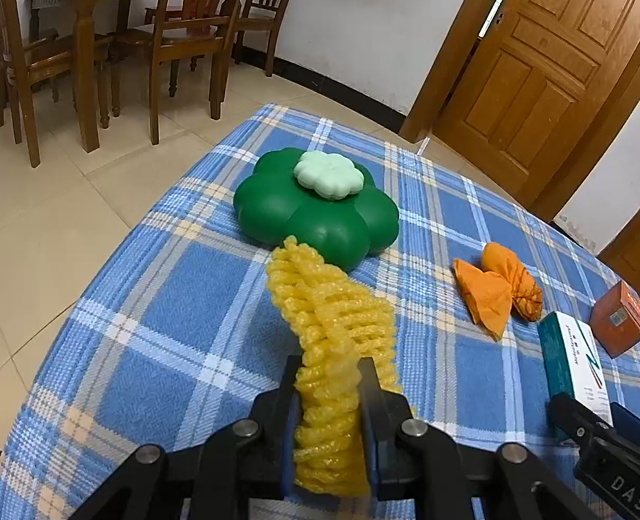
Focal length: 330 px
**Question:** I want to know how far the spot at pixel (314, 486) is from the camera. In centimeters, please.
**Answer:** 8.5

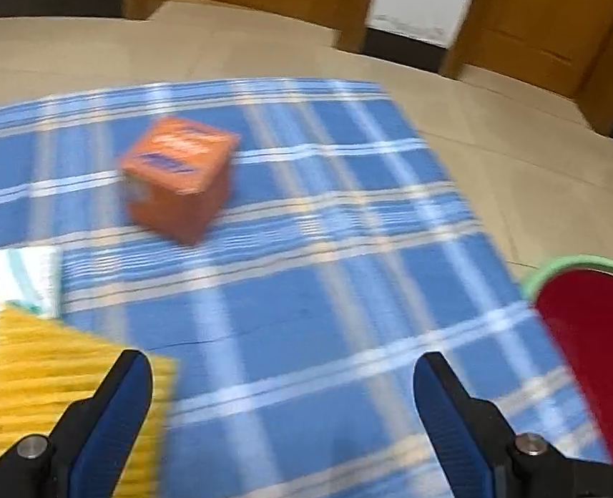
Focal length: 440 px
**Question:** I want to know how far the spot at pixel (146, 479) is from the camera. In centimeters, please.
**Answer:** 13.9

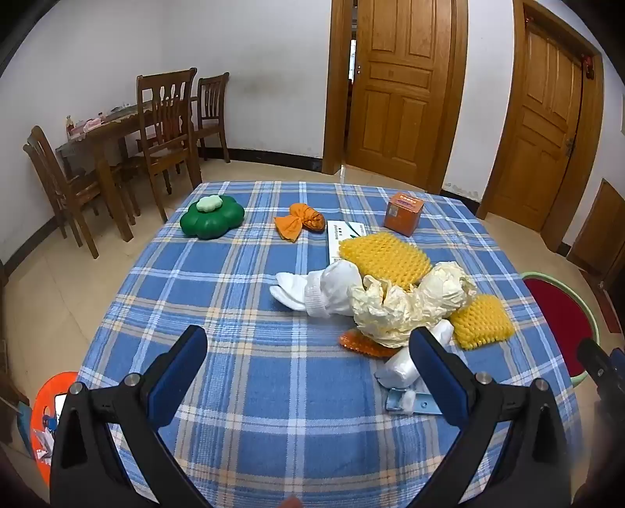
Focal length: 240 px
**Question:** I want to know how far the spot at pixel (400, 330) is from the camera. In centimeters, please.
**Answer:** 16.7

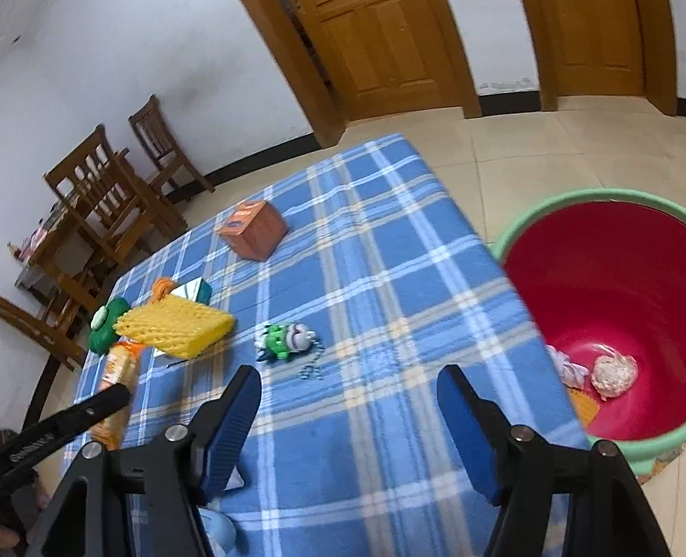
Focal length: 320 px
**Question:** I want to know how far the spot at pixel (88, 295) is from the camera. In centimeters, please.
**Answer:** 117.9

